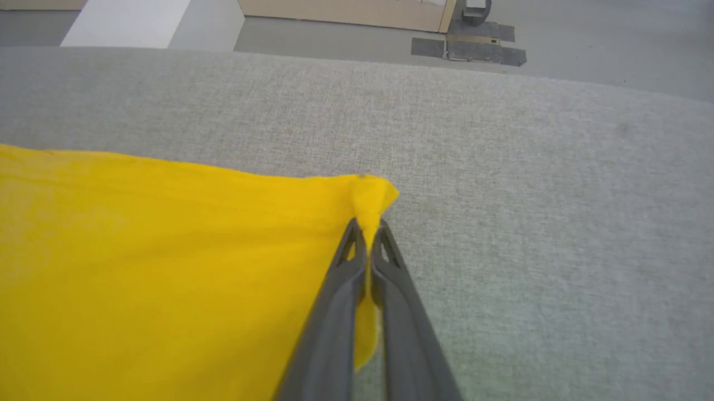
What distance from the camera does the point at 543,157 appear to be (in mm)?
142

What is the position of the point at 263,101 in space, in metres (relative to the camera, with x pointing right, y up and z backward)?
(-0.052, 0.055, -0.153)

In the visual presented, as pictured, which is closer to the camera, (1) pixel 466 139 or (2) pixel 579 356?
(2) pixel 579 356

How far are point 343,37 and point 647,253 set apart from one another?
670mm

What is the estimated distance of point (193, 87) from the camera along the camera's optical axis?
0.517 feet

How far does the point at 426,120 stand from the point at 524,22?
716mm

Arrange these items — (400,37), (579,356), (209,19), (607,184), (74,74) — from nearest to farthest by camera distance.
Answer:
1. (579,356)
2. (607,184)
3. (74,74)
4. (209,19)
5. (400,37)

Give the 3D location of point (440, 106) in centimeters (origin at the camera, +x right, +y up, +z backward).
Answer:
(4.6, 5.3, -15.4)

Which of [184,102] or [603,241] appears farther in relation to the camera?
[184,102]

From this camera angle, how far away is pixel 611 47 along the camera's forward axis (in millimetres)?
609

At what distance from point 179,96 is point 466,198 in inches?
6.55

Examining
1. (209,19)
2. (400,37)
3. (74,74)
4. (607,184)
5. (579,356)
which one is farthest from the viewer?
(400,37)

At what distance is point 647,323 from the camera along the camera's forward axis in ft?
0.36

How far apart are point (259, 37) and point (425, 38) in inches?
15.30

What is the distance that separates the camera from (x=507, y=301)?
114 mm

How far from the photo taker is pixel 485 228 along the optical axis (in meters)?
0.13

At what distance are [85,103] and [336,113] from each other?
0.490ft

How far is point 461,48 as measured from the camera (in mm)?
614

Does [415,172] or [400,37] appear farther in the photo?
[400,37]

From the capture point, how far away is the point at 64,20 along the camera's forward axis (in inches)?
26.56

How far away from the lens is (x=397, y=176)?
0.445ft

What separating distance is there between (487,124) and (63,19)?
1.09 metres

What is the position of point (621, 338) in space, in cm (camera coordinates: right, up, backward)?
(10.8, -5.7, -10.9)
